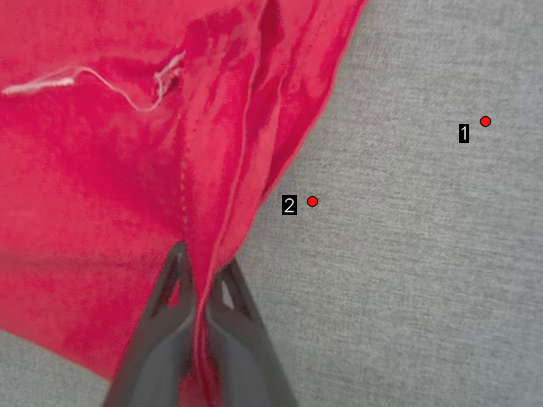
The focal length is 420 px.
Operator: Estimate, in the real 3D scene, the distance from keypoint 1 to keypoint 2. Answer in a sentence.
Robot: Keypoint 2 lies at a distance from keypoint 1 of about 0.062 metres.
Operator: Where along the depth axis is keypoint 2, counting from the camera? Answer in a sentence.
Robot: In camera coordinates, keypoint 2 has a depth of 0.154 metres.
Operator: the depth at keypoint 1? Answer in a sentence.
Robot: The camera is separated from keypoint 1 by 0.156 metres.
